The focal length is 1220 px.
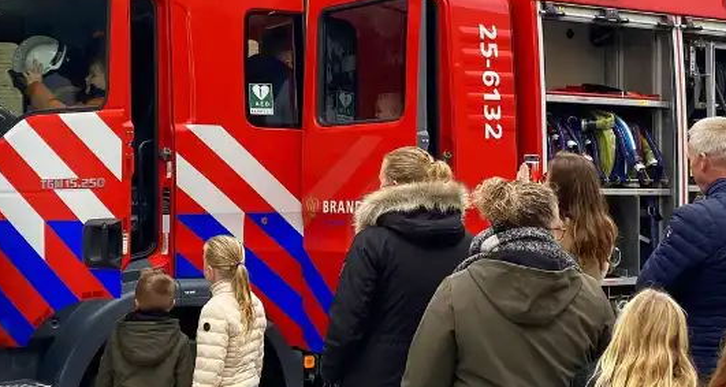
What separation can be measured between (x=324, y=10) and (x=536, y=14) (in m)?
1.16

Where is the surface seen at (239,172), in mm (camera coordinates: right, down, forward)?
(-621, -102, 6208)

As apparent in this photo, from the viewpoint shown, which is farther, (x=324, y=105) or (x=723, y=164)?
(x=324, y=105)

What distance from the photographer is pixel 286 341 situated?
619cm

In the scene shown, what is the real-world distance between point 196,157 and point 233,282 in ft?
3.73

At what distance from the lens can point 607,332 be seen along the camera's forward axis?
3.65 m

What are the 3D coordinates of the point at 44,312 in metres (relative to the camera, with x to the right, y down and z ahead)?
(-1.46, 0.55, 5.63)

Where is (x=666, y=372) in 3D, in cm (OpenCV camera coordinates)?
(84, 49, 333)

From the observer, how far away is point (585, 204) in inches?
179

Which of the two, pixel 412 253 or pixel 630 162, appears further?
pixel 630 162

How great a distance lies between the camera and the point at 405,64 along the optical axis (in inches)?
238

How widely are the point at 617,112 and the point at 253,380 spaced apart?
10.1ft

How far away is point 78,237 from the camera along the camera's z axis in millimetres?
5627

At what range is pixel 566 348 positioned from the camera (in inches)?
139

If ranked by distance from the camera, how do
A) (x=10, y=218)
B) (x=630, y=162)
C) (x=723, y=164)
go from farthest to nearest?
1. (x=630, y=162)
2. (x=10, y=218)
3. (x=723, y=164)

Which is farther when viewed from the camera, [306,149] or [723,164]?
[306,149]

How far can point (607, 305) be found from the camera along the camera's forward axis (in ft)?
12.0

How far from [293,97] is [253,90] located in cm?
24

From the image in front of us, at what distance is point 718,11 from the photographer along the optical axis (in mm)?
7432

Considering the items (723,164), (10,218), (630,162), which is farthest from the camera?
(630,162)

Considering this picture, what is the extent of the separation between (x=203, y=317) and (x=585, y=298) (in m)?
1.90

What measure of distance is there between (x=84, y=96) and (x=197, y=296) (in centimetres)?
107

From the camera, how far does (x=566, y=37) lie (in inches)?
275
